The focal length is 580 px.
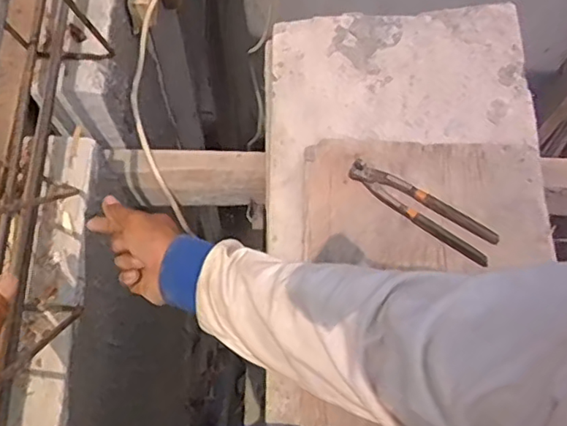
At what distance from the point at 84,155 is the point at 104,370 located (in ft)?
0.949

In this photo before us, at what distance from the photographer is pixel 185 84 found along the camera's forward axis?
1.689 meters

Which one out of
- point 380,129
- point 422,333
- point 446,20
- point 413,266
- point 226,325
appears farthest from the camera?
point 446,20

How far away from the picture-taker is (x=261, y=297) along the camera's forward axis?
489 millimetres

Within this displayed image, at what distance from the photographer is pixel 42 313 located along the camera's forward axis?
0.677m

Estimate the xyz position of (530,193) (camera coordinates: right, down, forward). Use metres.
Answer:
(0.356, -0.028, 0.829)

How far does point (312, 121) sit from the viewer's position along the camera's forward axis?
0.866 meters

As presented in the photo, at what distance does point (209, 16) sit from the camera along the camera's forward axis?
264.9cm

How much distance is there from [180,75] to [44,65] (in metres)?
0.875

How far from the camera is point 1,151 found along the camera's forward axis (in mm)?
728

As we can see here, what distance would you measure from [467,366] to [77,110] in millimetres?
687

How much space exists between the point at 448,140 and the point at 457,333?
21.86 inches

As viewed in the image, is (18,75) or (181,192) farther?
(181,192)

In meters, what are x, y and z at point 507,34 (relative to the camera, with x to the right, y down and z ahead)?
(0.362, -0.289, 0.932)

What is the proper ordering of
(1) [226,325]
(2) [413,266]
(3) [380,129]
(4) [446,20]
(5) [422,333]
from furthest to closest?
(4) [446,20] → (3) [380,129] → (2) [413,266] → (1) [226,325] → (5) [422,333]

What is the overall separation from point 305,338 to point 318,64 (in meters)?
0.561

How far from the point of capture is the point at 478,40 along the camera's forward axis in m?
0.943

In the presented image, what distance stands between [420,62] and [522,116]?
17.7 centimetres

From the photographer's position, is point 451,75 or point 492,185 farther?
point 451,75

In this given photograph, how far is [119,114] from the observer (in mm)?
911

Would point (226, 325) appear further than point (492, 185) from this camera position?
No

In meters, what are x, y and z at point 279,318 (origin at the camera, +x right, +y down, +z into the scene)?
(-0.003, 0.086, 0.474)

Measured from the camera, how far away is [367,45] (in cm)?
91.3
